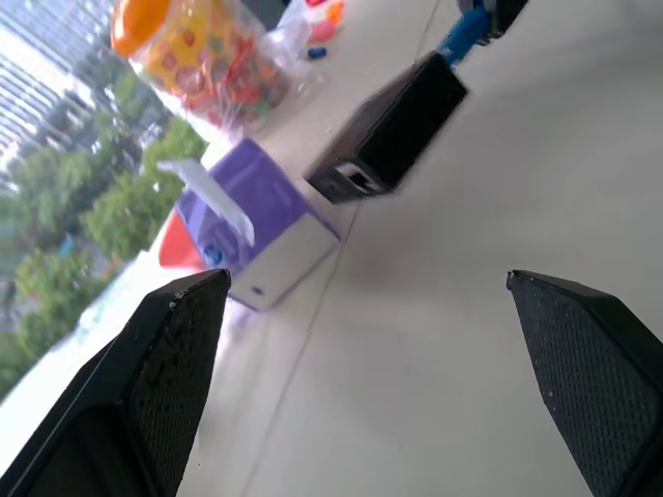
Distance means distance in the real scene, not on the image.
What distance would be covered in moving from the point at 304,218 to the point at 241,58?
30.4 cm

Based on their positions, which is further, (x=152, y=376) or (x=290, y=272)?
(x=290, y=272)

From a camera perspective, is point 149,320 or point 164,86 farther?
point 164,86

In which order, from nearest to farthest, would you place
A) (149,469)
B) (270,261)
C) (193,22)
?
1. (149,469)
2. (270,261)
3. (193,22)

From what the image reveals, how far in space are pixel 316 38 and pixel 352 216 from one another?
1.161 ft

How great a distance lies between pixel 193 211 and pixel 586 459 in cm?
34.5

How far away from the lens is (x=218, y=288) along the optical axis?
95mm

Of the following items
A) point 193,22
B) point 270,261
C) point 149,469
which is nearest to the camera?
point 149,469

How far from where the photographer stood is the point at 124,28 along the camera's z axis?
0.459m

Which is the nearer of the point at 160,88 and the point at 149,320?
the point at 149,320

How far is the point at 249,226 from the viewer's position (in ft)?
0.980

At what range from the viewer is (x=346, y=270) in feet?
1.055

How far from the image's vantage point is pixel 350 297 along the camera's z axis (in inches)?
11.96

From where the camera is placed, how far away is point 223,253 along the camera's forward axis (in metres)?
0.317

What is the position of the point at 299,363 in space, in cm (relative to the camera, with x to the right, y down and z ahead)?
(-2.4, 8.1, 29.9)

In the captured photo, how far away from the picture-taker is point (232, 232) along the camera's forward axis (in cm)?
30.8

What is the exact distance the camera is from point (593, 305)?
0.073 metres

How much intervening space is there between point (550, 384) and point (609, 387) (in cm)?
2.0

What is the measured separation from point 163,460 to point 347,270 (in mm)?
260

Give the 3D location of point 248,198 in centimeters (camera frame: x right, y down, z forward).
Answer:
(-6.6, -4.3, 32.5)

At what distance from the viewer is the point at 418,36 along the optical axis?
0.428m

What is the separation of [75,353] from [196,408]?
0.408m

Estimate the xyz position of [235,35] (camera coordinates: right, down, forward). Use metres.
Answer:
(-0.117, -0.264, 0.494)
